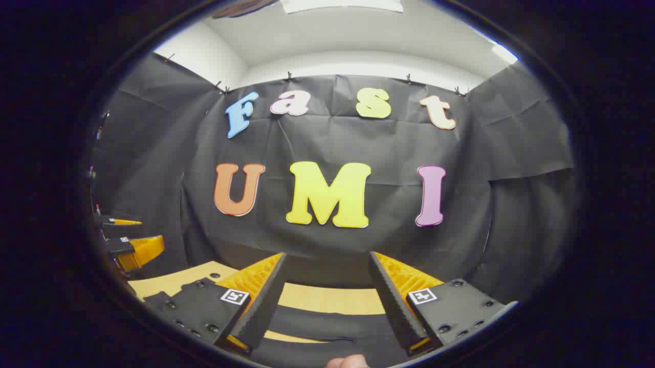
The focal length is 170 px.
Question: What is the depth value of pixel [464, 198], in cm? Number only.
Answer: 64.5

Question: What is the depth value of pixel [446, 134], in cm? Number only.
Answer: 70.6

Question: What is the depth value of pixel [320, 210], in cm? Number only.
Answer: 67.9

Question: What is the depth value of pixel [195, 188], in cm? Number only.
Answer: 61.9

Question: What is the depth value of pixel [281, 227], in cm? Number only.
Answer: 67.6

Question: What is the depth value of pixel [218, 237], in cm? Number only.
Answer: 64.5

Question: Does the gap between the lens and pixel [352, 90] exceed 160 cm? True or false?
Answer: false

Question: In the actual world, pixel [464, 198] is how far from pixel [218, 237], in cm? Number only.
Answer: 126.7

